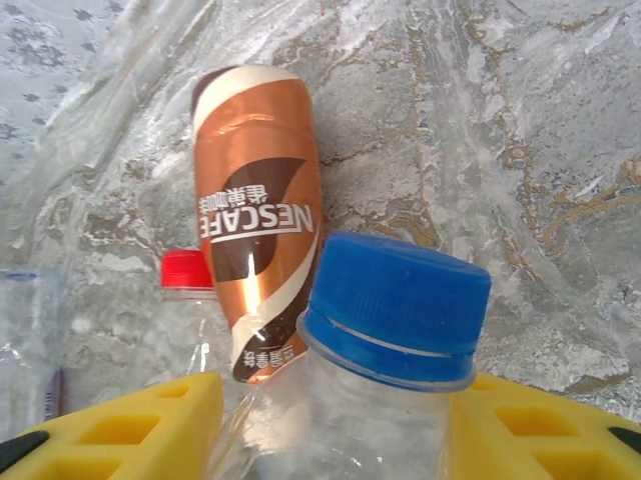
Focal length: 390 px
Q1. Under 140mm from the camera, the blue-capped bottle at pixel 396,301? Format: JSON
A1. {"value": true}

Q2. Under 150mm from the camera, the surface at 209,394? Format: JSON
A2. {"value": true}

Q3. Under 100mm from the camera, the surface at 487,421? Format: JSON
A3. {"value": true}

